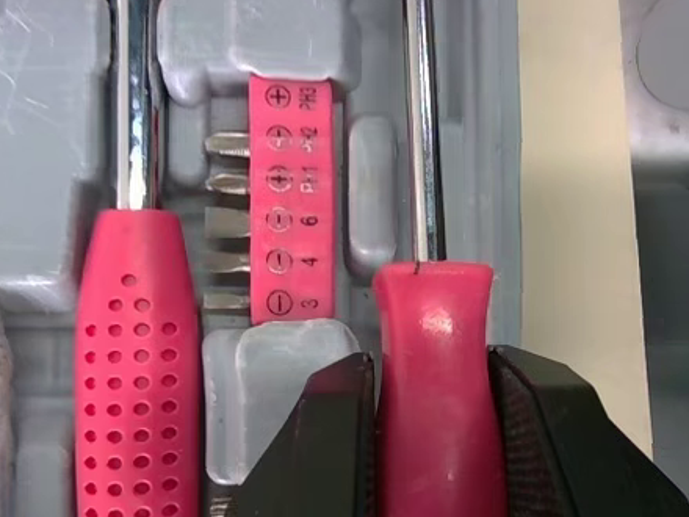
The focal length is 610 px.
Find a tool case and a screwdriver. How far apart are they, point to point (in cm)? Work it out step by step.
Tool case: pixel (243, 13), depth ≈ 11.5 cm
Screwdriver: pixel (135, 332), depth ≈ 10.9 cm
Difference in the image plane ≈ 6.3 cm
Depth difference = 11.5 - 10.9 = 0.6 cm
Distance = sqrt(difference in the image plane^2 + depth difference^2) = sqrt(6.3^2 + 0.6^2) = 6.3 cm
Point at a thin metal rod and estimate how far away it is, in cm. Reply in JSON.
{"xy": [135, 75], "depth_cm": 11.6}
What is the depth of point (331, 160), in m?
0.116
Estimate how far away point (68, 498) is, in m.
0.114
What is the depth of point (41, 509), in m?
0.113
